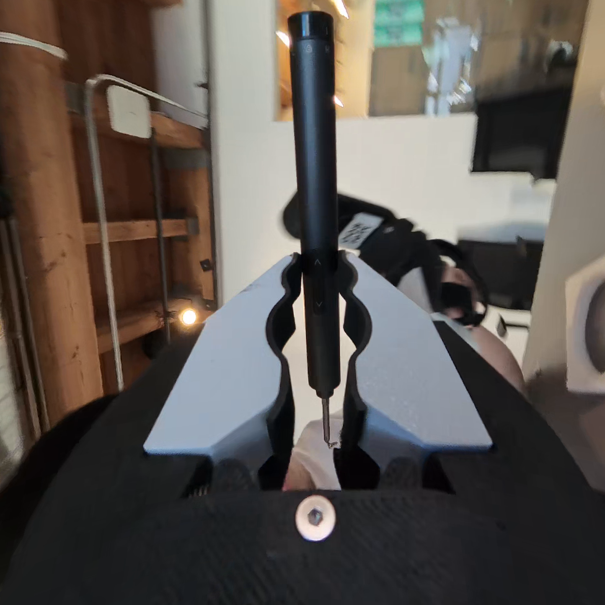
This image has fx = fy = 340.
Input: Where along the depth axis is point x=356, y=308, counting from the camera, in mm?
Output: 100 mm
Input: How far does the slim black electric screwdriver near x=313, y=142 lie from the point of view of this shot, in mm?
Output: 119 mm
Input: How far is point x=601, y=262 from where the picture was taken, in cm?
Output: 28.7 cm
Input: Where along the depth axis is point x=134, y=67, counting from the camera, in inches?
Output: 99.7 in
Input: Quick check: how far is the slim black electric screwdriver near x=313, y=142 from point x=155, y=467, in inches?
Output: 4.2 in
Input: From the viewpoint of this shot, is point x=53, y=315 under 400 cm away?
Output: yes
